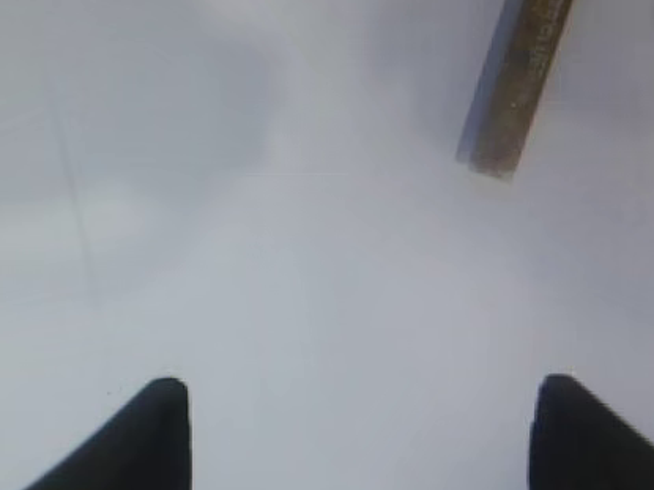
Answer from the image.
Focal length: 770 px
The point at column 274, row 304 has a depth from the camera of 0.245 m.
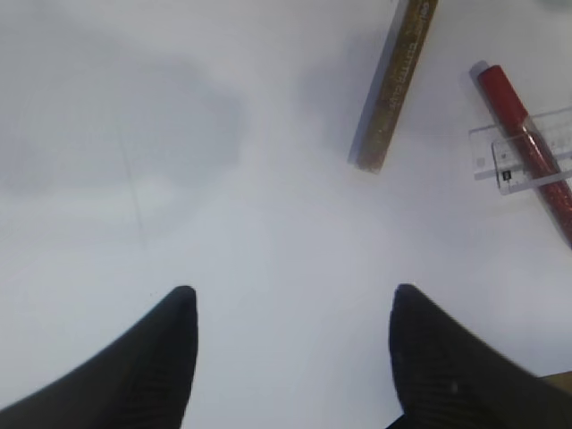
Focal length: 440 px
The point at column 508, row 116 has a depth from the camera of 0.243 m.
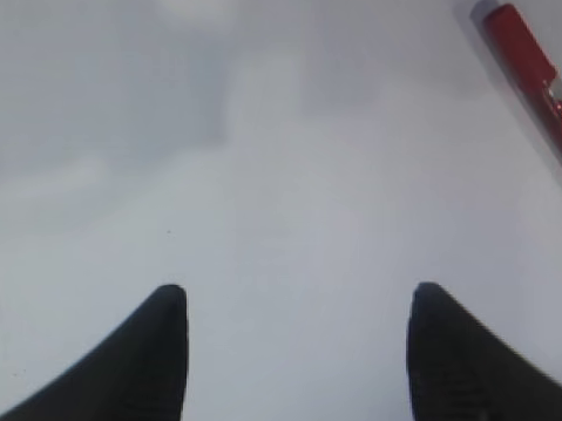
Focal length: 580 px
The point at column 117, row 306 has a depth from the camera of 0.213 m.
